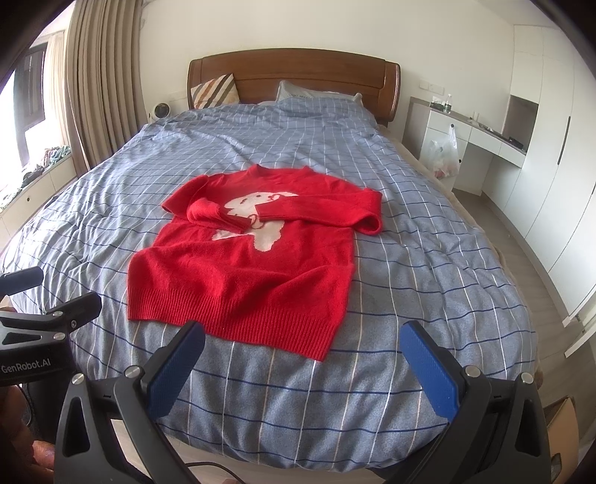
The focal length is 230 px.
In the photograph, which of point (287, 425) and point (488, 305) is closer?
point (287, 425)

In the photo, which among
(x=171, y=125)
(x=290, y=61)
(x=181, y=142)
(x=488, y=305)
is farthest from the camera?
(x=290, y=61)

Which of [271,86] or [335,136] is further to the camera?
[271,86]

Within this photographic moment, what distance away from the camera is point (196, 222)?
1.230 feet

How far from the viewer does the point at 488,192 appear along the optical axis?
1772 millimetres

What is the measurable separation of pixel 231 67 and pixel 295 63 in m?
0.518

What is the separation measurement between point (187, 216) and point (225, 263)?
6.53 inches

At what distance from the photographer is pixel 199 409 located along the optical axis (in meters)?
0.207

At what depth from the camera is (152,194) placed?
0.468 meters

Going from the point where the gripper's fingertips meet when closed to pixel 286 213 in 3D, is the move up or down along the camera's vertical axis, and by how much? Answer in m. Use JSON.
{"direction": "up", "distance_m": 0.111}

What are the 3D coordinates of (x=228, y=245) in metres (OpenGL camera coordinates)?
(-0.108, 0.016, -0.330)

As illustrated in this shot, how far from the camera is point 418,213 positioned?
1.459ft

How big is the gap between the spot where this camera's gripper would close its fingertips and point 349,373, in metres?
0.146

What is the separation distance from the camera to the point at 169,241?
0.337m

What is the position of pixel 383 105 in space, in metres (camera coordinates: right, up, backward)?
(0.650, 1.188, -1.437)

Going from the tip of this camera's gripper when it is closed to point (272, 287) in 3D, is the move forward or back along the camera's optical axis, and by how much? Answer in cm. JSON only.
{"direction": "forward", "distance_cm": 14.1}

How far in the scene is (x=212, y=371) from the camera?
225 mm

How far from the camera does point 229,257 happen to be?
0.311 metres

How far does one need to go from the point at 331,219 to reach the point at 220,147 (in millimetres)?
586

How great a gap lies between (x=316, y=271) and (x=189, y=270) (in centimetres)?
17.3

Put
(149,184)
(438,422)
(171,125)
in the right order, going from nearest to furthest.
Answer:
(438,422), (149,184), (171,125)

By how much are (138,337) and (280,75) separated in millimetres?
1870

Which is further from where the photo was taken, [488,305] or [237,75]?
[237,75]

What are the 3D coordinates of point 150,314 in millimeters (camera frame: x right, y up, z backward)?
(-194, -75, -243)

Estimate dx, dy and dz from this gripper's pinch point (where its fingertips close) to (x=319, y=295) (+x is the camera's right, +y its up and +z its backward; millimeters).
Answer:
(20, -10, -142)

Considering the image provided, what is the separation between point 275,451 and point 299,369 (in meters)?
0.114

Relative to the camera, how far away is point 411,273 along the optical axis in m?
0.330
